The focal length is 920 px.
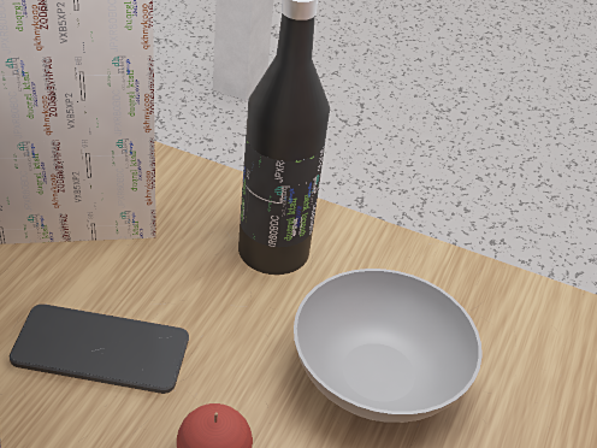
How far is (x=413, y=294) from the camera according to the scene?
34.96 inches

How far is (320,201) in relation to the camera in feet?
3.396

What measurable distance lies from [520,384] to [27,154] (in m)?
0.515

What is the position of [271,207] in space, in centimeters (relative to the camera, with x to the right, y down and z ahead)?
(-2.6, -1.6, 88.2)

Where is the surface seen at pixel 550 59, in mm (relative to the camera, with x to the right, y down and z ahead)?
(713, -466, 2625)

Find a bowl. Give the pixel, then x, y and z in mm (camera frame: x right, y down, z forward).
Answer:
[386,345], at (84, 116, 884)

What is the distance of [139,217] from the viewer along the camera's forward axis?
0.943 meters

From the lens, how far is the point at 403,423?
824 mm

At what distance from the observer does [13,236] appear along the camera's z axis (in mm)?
933

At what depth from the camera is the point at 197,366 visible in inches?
33.36

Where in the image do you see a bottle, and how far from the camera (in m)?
[284,146], 0.831 m

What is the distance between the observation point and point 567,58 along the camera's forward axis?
2637 millimetres

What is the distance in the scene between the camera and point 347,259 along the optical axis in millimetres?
971
